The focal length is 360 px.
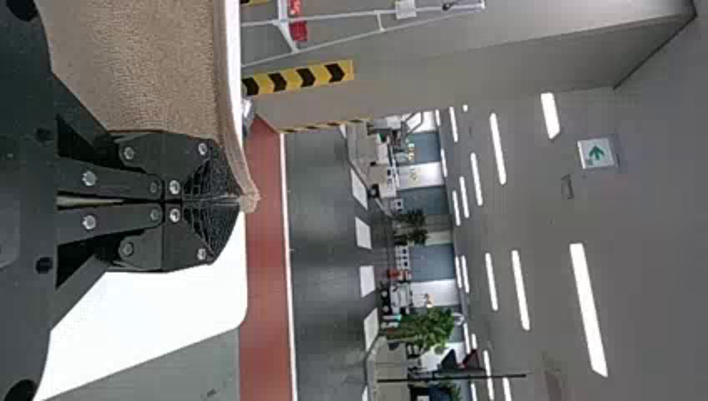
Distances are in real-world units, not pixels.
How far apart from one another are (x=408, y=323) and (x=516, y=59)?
753.9 cm

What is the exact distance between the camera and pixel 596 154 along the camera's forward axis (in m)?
2.784

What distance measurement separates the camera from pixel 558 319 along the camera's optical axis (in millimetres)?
4454

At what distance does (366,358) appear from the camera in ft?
20.153

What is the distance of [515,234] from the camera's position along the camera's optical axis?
233.95 inches

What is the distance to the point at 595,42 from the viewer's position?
7.019 ft

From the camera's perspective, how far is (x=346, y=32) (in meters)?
2.269

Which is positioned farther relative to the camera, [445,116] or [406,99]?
[445,116]

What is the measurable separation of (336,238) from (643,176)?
3506 millimetres

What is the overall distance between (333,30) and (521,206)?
4258mm

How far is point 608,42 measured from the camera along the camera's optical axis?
2148 mm

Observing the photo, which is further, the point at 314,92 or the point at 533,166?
the point at 533,166

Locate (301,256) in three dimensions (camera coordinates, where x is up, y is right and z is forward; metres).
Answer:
(-0.554, -0.559, 3.498)

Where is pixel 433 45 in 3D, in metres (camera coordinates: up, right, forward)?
(0.913, 0.441, 2.156)

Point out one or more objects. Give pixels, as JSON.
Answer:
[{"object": "towel", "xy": [139, 62]}]

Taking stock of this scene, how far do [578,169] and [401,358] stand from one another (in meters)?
7.170

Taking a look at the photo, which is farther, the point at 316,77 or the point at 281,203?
the point at 281,203

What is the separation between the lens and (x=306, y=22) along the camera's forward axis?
2.174 metres
